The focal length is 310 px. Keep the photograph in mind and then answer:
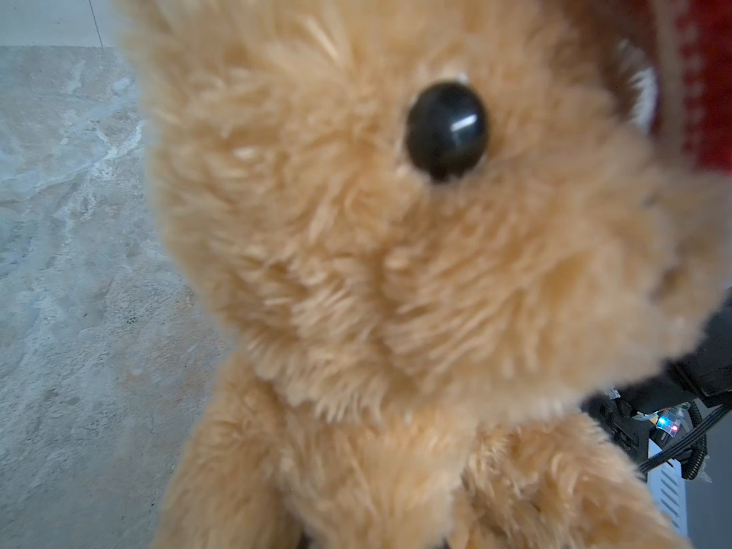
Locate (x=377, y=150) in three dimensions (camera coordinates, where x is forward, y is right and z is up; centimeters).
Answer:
(5.2, 0.2, 1.9)

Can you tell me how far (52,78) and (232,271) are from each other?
50.1 cm

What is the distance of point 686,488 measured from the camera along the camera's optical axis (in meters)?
0.304

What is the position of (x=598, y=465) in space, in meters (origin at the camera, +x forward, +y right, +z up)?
(0.074, 0.059, -0.045)

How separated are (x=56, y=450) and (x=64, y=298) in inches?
4.11

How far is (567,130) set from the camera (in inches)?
2.08

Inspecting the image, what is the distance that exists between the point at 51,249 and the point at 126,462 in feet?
0.575

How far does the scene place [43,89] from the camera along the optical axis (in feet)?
1.159

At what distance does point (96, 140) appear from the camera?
332mm

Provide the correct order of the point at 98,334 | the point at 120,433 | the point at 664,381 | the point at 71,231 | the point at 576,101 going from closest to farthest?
the point at 576,101, the point at 120,433, the point at 98,334, the point at 71,231, the point at 664,381

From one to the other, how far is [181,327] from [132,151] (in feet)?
0.706

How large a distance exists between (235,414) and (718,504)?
506 mm

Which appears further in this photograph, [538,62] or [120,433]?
[120,433]

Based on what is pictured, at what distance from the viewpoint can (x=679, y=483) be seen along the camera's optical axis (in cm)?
30.5

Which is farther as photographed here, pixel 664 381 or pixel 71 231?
pixel 664 381

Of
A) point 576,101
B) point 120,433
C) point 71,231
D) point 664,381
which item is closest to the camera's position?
point 576,101

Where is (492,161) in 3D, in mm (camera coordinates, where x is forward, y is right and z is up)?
(53, 22, 18)

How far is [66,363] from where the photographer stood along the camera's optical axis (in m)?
0.205

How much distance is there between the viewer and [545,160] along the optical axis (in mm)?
50

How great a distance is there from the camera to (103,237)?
26.9 centimetres

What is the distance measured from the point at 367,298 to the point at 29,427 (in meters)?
0.250

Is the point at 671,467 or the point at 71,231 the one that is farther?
the point at 671,467

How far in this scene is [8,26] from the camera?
39.0cm
